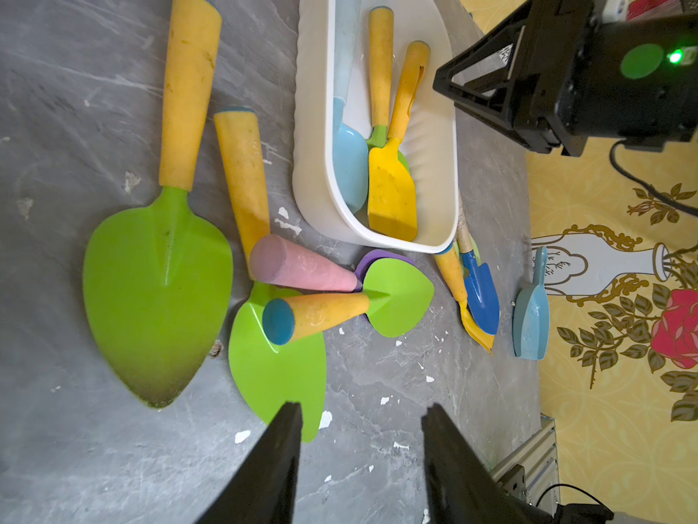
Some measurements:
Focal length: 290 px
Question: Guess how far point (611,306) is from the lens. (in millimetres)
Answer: Approximately 575 millimetres

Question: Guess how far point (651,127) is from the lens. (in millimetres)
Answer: Approximately 151 millimetres

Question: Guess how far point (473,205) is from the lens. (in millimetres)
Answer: Approximately 457 millimetres

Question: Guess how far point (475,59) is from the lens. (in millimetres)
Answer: Approximately 204 millimetres

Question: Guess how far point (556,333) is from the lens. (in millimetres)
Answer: Approximately 638 millimetres

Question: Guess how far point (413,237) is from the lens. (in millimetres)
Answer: Approximately 291 millimetres

